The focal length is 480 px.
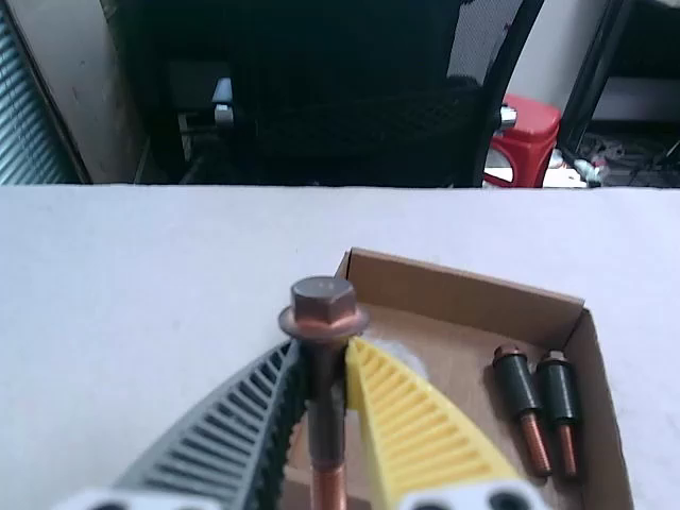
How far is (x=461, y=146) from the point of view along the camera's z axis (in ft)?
2.61

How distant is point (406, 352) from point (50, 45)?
1.01m

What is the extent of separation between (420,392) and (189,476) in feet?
0.15

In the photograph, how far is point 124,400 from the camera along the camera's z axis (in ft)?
0.87

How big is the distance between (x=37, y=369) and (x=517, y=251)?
0.34m

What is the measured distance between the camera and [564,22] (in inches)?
63.67

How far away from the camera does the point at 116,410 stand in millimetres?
261

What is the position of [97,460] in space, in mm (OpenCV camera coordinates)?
(-121, 102, 240)

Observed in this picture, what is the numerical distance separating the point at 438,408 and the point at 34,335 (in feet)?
0.95

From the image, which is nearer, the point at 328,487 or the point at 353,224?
the point at 328,487

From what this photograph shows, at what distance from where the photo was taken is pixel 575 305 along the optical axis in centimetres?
28.8

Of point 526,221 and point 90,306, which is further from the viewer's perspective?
point 526,221

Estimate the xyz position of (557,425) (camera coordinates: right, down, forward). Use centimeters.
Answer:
(11.6, 9.1, 25.8)

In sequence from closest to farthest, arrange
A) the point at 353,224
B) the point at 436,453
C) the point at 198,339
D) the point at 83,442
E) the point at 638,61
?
1. the point at 436,453
2. the point at 83,442
3. the point at 198,339
4. the point at 353,224
5. the point at 638,61

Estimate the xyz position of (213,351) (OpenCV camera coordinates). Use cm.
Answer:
(-7.8, 5.8, 29.3)

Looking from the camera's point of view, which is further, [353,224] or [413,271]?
[353,224]

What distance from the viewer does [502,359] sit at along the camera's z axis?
11.26 inches

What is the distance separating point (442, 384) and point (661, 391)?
0.13 meters

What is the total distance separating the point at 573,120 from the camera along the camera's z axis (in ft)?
5.70

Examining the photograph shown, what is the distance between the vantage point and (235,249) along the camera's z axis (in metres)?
0.36

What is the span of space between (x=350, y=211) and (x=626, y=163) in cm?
163.8

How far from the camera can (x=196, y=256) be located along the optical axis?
0.35 m

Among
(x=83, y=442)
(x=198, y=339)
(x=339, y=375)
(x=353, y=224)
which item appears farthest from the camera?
(x=353, y=224)
